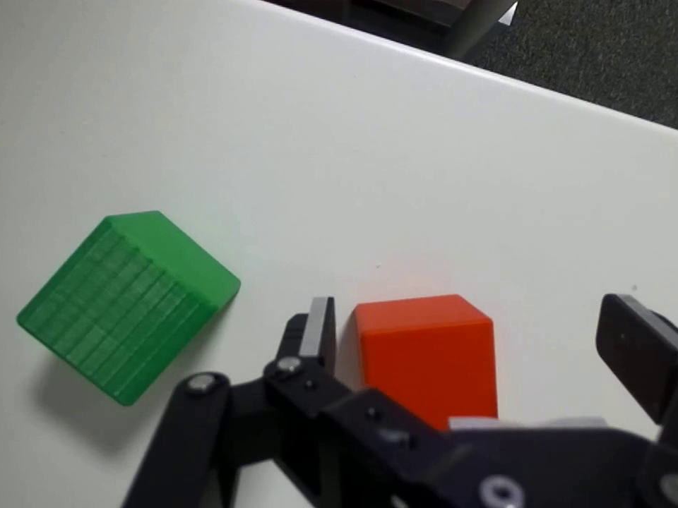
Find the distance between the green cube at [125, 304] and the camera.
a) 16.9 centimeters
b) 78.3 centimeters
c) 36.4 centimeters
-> a
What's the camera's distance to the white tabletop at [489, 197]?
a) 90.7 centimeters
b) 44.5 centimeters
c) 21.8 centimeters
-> c
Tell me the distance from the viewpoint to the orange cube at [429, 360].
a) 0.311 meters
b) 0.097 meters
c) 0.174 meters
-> c
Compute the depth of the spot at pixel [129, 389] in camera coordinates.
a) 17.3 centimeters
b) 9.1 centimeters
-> a
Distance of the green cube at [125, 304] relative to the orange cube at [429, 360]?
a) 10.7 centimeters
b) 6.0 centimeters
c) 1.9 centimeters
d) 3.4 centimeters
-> a
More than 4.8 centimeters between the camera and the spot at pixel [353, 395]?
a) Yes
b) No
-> a
